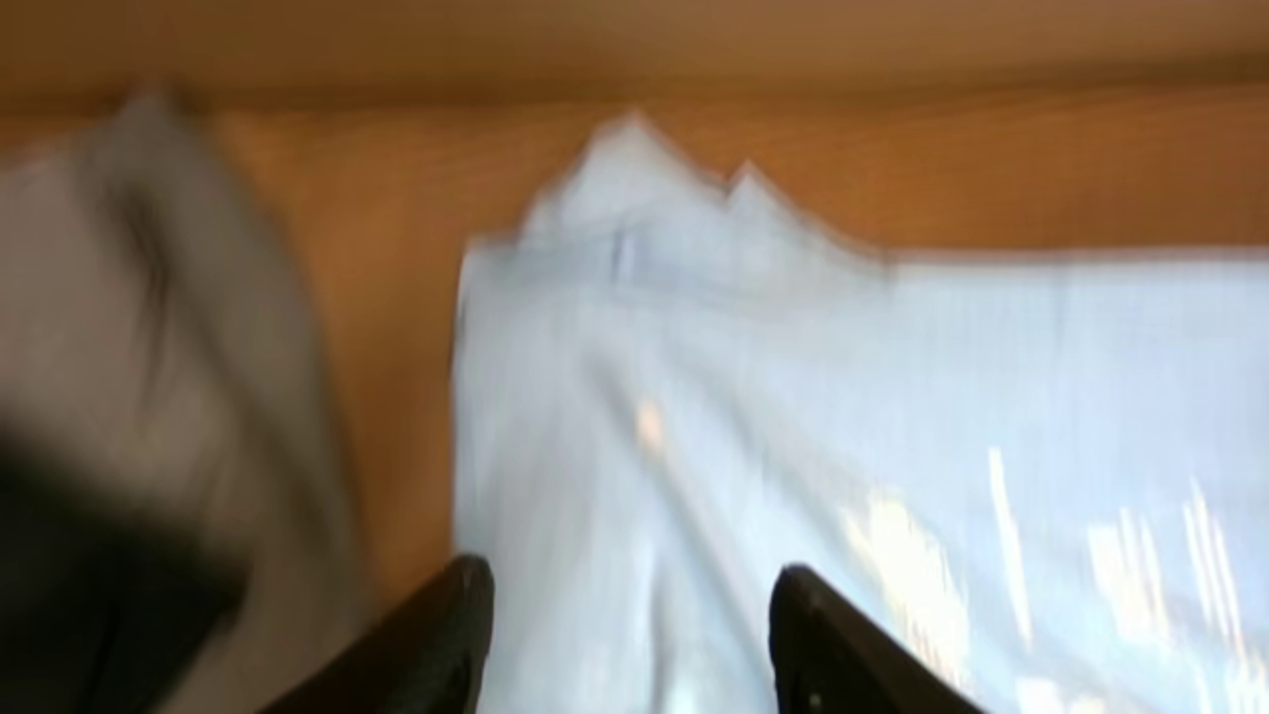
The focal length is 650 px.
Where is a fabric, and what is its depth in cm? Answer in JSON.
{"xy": [165, 373], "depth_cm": 21.6}
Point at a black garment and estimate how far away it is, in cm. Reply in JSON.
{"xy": [112, 603], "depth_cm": 18.7}
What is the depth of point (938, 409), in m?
0.340
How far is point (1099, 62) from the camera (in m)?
0.360
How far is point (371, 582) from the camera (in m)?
0.273
